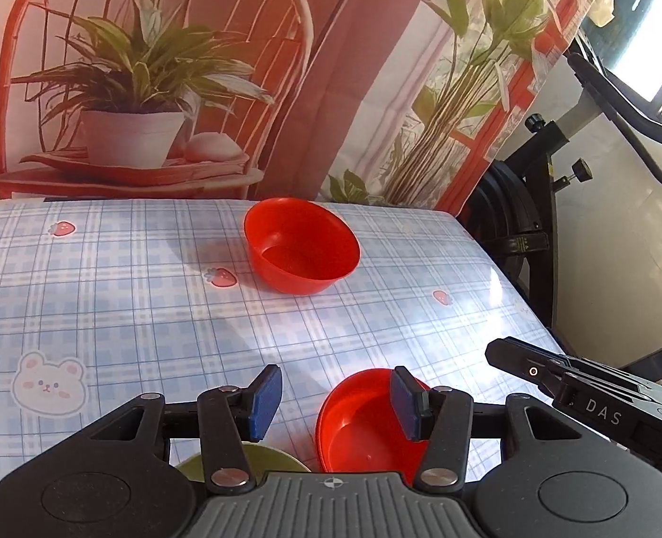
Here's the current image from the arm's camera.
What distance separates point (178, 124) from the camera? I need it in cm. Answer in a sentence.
Relative to the camera, point (178, 124) sits at a depth of 41.6 centimeters.

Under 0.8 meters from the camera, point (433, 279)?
yep

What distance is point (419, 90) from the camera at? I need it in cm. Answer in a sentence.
Looking through the camera, point (419, 90) is about 52.7 centimeters away.

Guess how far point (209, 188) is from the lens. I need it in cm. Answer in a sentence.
From where the picture was taken, point (209, 188) is about 52.1 centimeters away.

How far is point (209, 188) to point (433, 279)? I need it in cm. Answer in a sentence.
Point (433, 279) lies at a distance from point (209, 188) of about 36.0 centimeters.

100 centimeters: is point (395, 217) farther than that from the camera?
nope

